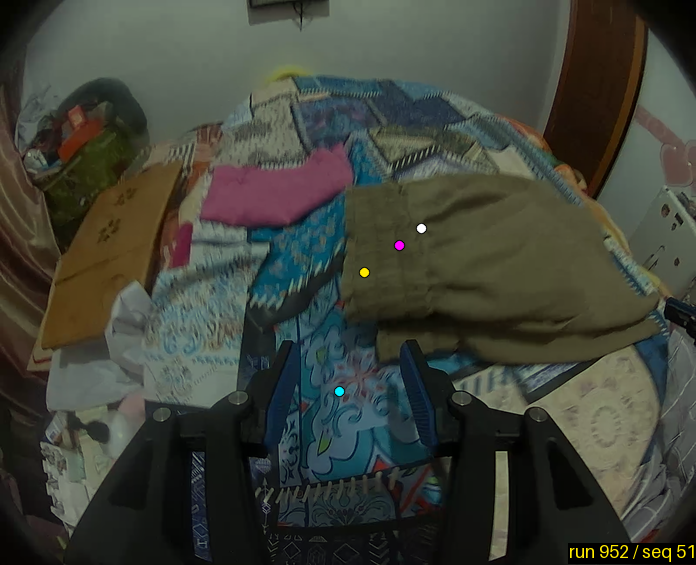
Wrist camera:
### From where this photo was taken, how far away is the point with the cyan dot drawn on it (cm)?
16.6 cm

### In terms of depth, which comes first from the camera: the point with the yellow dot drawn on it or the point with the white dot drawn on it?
the point with the yellow dot drawn on it

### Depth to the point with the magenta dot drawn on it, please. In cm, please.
18.4 cm

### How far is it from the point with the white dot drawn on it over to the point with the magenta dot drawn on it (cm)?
2.9 cm

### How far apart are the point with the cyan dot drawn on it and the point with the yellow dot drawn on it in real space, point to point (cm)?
8.0 cm

